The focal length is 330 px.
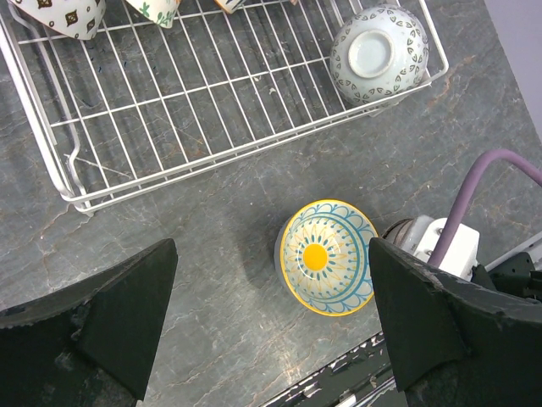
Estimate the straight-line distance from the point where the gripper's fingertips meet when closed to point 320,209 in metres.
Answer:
0.223

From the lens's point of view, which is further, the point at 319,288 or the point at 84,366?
the point at 319,288

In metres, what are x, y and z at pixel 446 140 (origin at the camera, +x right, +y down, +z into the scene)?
(0.278, -0.102, 0.535)

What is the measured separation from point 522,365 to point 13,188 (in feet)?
1.320

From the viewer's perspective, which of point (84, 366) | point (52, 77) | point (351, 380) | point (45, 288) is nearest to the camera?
point (84, 366)

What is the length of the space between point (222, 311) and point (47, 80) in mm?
312

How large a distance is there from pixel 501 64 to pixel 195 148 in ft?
1.965

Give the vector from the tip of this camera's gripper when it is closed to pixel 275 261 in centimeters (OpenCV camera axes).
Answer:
(0.2, 4.6, 21.7)

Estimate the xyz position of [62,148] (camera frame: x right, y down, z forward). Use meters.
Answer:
(-0.223, -0.056, 0.341)

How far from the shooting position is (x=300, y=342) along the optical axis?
0.397m

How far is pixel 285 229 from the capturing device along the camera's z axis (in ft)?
1.119

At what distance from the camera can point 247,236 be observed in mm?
395

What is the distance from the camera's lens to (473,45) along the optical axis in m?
0.595

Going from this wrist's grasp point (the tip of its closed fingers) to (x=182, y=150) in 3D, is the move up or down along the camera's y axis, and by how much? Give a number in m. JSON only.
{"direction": "up", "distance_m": 0.080}

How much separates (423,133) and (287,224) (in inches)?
11.76

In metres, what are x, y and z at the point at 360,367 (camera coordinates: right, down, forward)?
(0.107, 0.210, 0.418)

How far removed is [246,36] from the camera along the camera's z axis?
0.436m

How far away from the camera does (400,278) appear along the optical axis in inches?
4.35

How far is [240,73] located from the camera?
42.5 centimetres

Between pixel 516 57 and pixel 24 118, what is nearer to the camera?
pixel 24 118

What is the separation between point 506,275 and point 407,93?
0.331m

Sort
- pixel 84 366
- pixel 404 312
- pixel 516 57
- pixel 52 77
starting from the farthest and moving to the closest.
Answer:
pixel 516 57, pixel 52 77, pixel 404 312, pixel 84 366

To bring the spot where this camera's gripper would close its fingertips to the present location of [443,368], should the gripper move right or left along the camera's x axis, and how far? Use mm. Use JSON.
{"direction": "right", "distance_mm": 45}

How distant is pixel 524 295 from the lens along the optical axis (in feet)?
1.442

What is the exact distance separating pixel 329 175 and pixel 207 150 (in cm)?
16.3

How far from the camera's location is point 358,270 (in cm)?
38.2

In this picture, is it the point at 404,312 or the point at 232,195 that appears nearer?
the point at 404,312
